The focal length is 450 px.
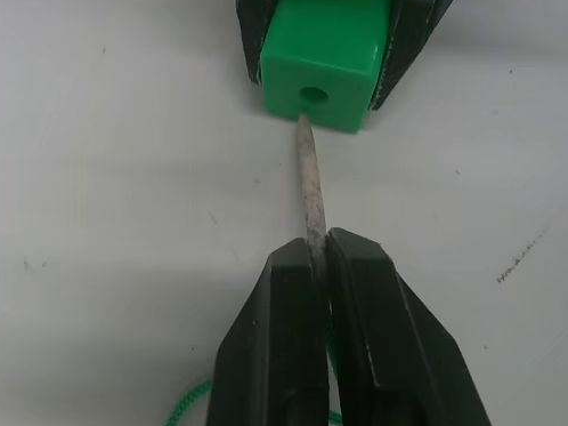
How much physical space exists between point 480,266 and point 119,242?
0.09 metres

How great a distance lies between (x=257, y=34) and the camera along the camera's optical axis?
10.6cm

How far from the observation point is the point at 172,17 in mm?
136

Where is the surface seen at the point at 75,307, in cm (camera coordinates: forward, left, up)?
(11.1, 5.2, -2.3)

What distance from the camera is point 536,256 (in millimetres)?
115

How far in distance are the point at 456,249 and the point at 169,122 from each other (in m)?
0.08

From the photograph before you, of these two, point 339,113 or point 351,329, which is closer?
point 351,329

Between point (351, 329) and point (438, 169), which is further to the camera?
point (438, 169)

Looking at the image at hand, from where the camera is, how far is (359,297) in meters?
0.07

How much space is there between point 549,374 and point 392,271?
6.1 centimetres

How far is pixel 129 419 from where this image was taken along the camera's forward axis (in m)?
0.10

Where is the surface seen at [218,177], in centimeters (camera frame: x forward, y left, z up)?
(12.0, 1.8, 0.9)

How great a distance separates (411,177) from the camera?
120 mm

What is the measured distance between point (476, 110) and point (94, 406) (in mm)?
126

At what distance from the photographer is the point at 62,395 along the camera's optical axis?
0.10 m

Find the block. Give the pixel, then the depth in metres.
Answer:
[323, 47], 0.102 metres

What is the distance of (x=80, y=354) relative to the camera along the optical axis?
0.11m

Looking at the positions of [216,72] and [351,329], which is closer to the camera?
[351,329]
